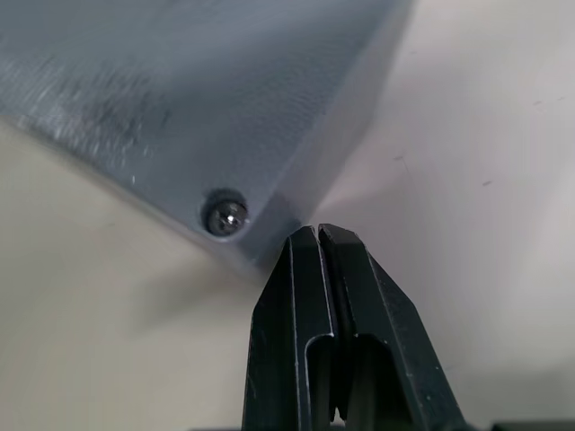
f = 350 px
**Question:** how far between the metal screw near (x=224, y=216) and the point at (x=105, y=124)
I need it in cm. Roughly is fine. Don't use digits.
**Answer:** Four centimetres

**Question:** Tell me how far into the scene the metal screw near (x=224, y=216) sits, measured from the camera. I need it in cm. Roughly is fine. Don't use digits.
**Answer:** Eight centimetres

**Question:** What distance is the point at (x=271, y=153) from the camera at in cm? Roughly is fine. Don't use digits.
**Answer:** Eight centimetres

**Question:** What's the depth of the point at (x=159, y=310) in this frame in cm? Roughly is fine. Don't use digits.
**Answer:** Eleven centimetres

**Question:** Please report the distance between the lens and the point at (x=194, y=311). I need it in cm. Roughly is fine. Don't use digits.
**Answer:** Ten centimetres

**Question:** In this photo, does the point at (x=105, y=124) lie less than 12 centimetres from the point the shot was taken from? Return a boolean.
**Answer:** True

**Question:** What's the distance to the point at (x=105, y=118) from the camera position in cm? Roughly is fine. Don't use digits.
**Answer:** Eight centimetres

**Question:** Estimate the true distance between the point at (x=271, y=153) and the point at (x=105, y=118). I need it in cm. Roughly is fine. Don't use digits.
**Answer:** Four centimetres

